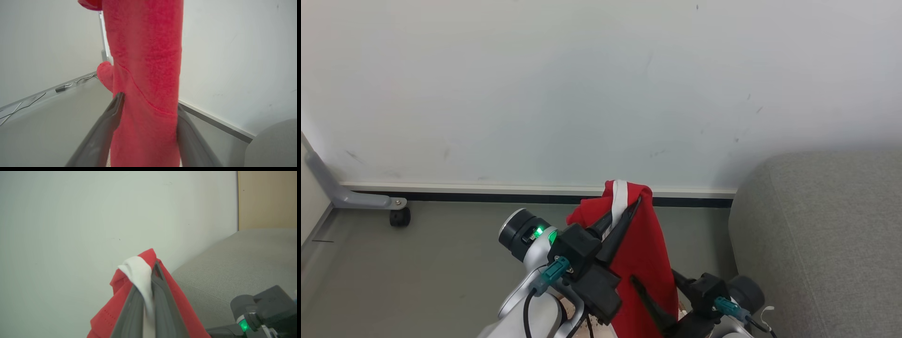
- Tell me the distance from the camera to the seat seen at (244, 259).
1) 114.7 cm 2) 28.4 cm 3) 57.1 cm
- 3)
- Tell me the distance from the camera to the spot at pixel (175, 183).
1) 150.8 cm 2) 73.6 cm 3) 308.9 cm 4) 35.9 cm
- 2)
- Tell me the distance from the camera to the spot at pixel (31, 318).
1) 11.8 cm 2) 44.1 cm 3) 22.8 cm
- 2)
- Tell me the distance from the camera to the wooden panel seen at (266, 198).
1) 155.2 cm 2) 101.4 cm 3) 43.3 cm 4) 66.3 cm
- 2)
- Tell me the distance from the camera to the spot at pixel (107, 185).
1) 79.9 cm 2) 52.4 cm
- 2)
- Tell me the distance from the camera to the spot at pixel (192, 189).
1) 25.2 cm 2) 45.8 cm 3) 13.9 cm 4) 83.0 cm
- 4)
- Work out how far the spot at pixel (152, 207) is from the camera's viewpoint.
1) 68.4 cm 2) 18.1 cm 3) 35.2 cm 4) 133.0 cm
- 1)
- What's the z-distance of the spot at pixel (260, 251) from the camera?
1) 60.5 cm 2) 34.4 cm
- 1)
